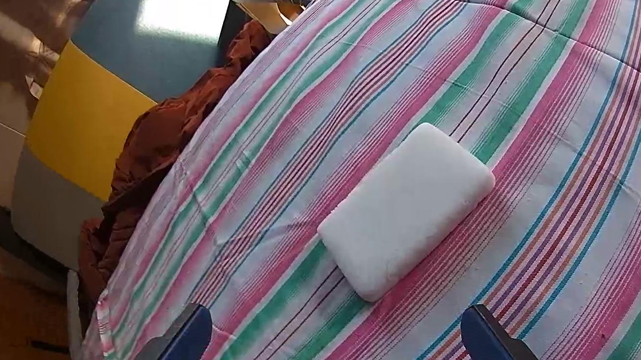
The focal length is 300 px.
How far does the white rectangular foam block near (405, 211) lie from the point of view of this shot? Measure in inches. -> The camera is 6.2 in from the white rectangular foam block near (405, 211).
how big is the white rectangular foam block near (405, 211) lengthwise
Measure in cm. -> Maybe 9.6 cm.
